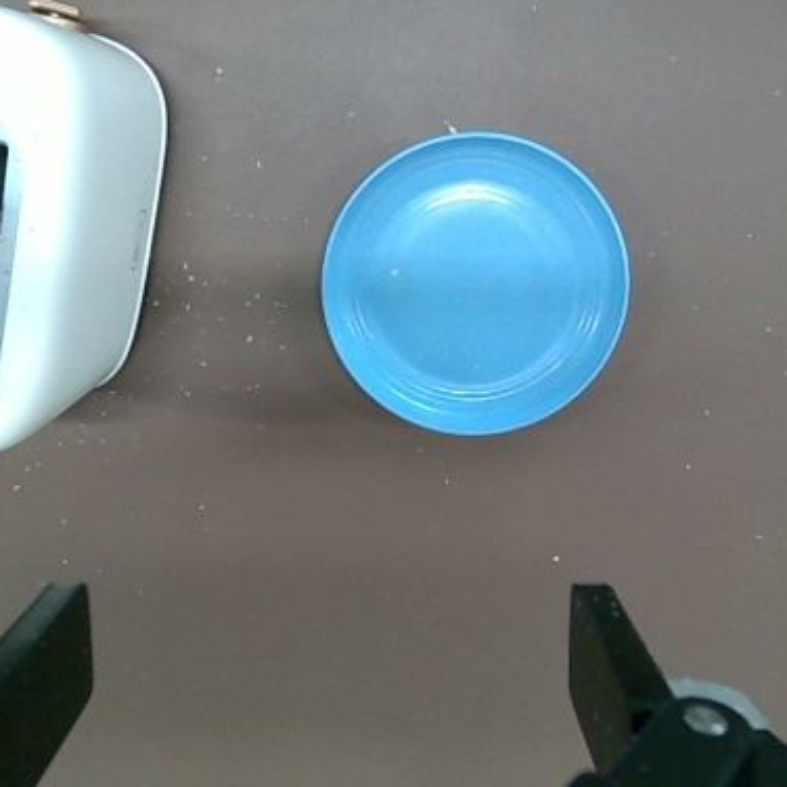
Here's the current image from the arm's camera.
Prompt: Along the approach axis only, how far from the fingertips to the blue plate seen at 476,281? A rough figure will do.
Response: 38 cm.

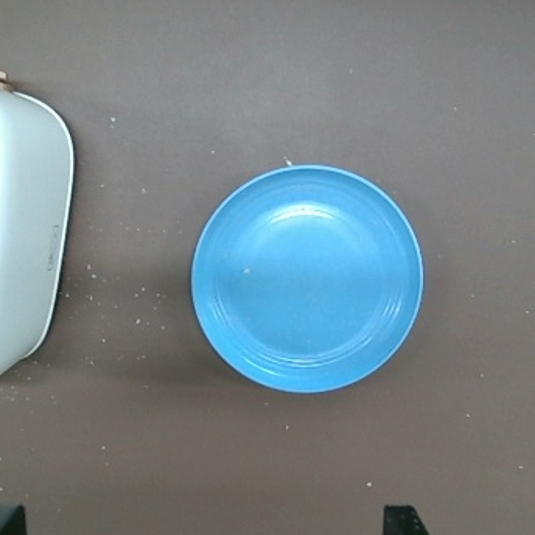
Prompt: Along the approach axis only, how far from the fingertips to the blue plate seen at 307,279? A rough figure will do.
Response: 37 cm.

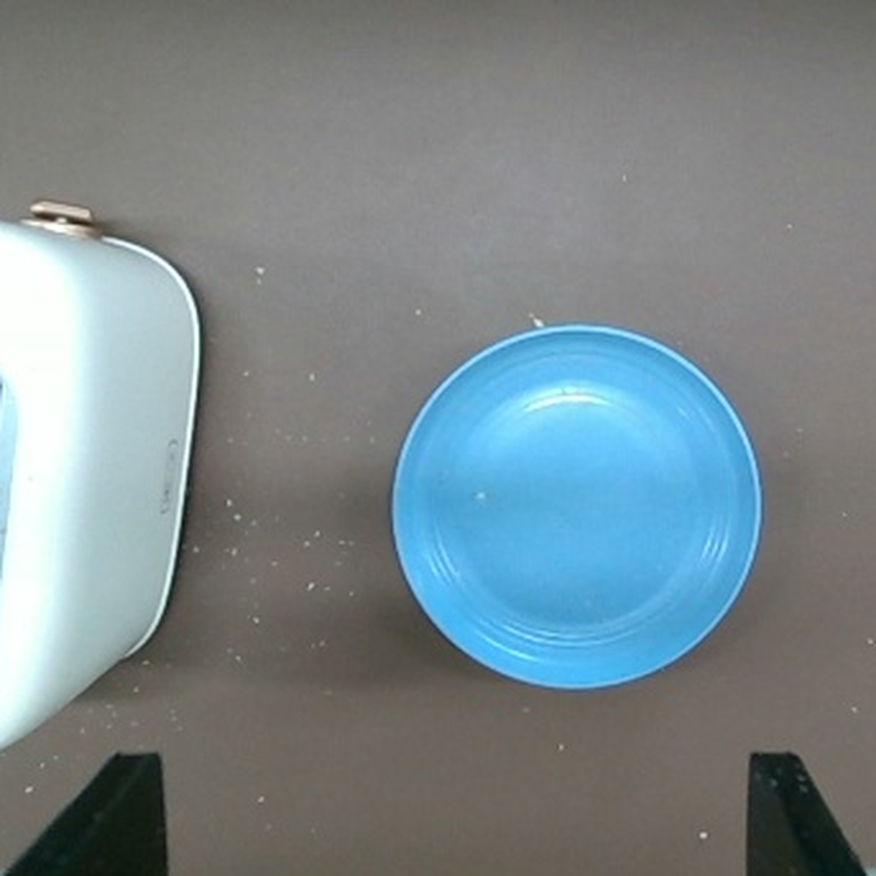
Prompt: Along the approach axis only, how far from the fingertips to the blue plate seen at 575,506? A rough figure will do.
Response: 38 cm.

